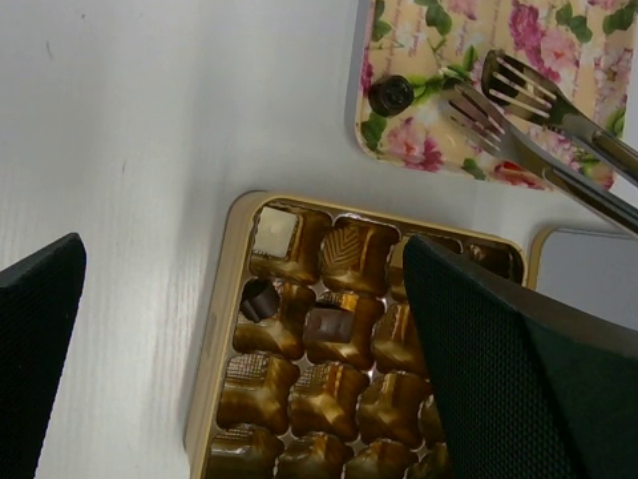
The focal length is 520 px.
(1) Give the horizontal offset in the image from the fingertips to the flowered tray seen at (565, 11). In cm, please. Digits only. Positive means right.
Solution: +23.6
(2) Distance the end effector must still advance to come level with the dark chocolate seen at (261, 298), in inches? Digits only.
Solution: 2.6
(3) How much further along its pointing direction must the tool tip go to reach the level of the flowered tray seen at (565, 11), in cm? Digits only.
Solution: 26.2
